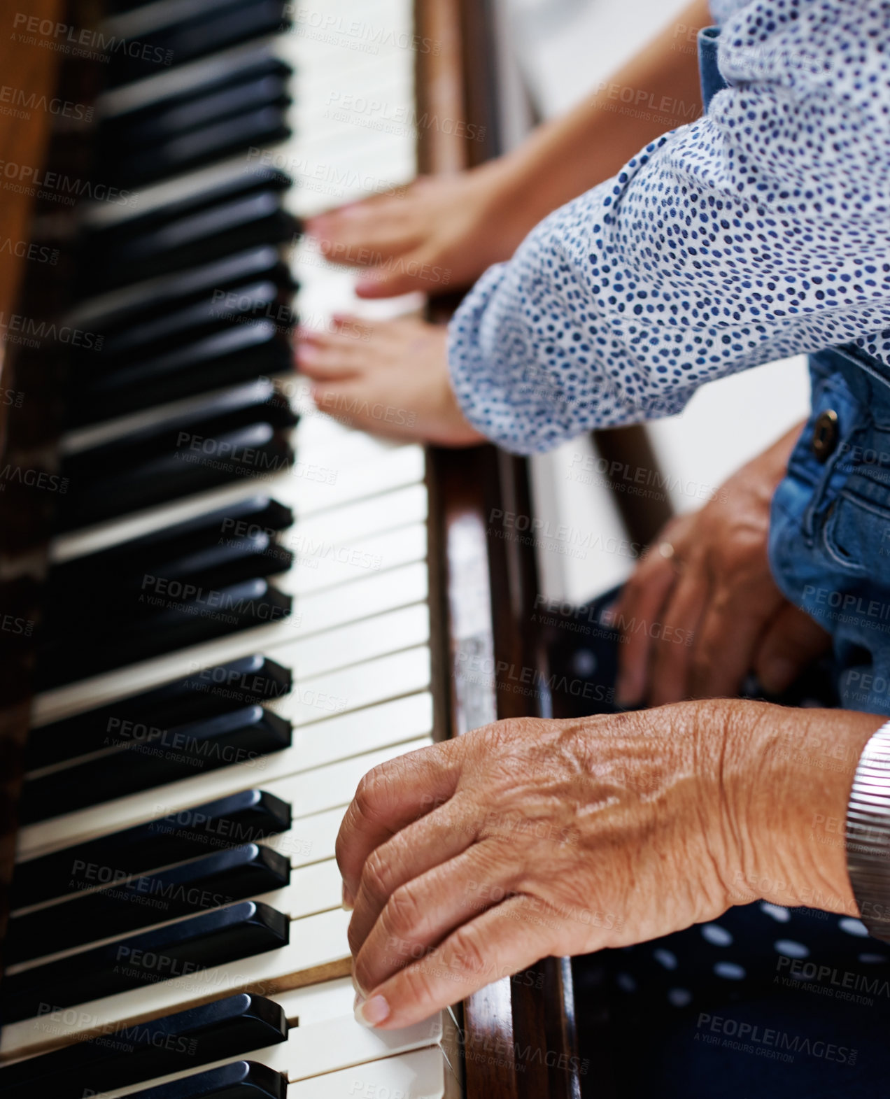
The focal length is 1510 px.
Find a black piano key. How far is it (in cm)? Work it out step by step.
Pixel: (148, 900)
Endpoints: (5, 942), (287, 860)
Size in pixels = sqrt((287 - 5)**2 + (942 - 860)**2) = 294 px
Physical size ~ 9.4 cm
Depth = focal length * physical size / size in pixels = 1510 * 9.4 / 294 = 48.3 cm
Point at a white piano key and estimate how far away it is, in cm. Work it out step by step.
Pixel: (217, 785)
Endpoints: (20, 837), (429, 742)
Size in pixels = sqrt((429 - 20)**2 + (837 - 742)**2) = 420 px
Physical size ~ 14.1 cm
Depth = focal length * physical size / size in pixels = 1510 * 14.1 / 420 = 50.7 cm
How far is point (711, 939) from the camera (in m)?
0.521
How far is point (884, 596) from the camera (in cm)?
47.4
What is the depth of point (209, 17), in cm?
73.7
